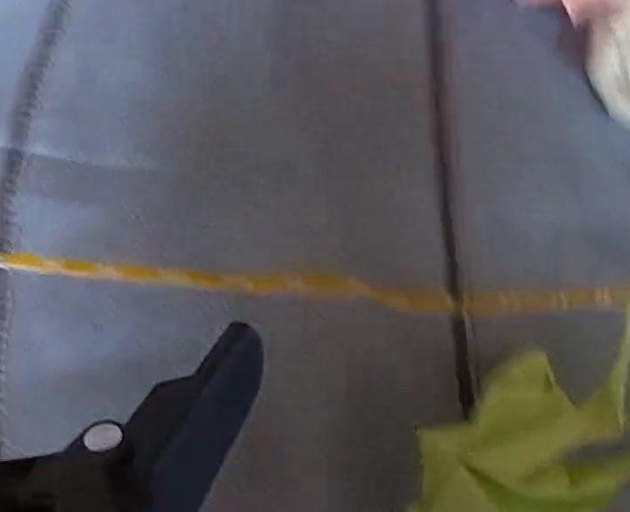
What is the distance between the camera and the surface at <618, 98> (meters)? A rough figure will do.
0.19 meters
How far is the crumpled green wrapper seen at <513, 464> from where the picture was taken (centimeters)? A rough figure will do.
15 centimeters
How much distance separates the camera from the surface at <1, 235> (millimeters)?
160 millimeters
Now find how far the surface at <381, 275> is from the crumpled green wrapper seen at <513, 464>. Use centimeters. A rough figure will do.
7 centimeters
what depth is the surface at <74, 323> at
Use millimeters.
160 millimeters
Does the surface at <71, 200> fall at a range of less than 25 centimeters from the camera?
Yes
